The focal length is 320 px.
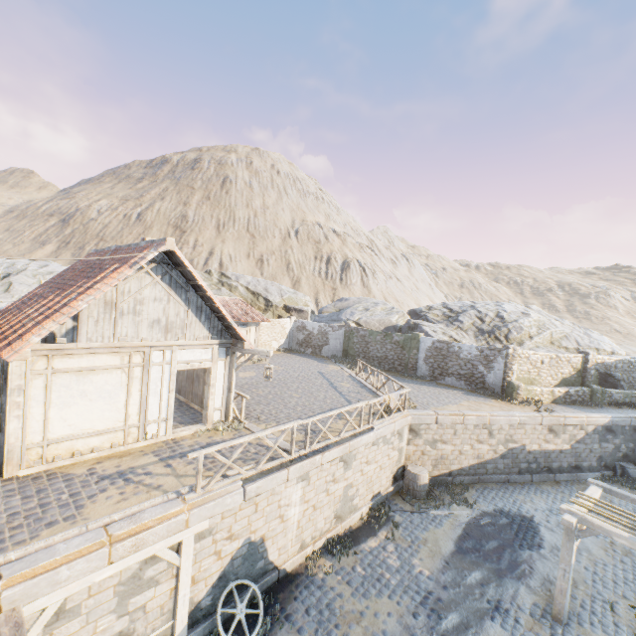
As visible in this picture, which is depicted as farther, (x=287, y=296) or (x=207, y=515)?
(x=287, y=296)

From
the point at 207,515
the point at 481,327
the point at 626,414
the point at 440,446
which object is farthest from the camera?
the point at 481,327

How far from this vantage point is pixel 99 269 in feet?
31.3

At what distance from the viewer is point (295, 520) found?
951 cm

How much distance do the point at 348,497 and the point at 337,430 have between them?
232cm

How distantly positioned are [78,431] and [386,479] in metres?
11.2

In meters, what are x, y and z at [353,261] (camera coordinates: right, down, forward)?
(6.75, -10.74, 60.84)

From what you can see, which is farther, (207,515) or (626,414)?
(626,414)

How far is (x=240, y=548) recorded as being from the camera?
8062mm

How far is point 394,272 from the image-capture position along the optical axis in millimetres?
72188

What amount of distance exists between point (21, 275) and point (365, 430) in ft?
89.2

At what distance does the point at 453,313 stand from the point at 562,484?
17.7m

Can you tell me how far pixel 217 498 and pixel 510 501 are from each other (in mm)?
13525

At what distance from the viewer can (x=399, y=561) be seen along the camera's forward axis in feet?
33.4

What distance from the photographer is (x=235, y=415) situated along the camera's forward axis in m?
11.9

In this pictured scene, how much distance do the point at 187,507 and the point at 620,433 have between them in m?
22.2

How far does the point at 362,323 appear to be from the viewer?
94.9ft

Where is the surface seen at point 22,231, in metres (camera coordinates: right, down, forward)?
(-54.42, -16.00, 58.53)

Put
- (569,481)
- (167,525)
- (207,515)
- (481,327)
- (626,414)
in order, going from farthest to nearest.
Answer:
(481,327) → (626,414) → (569,481) → (207,515) → (167,525)

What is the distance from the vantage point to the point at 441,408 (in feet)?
52.5

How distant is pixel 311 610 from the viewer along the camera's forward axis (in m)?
8.30

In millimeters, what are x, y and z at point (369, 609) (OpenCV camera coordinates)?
(1364, 7775, 8477)

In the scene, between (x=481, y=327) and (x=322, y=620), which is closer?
(x=322, y=620)
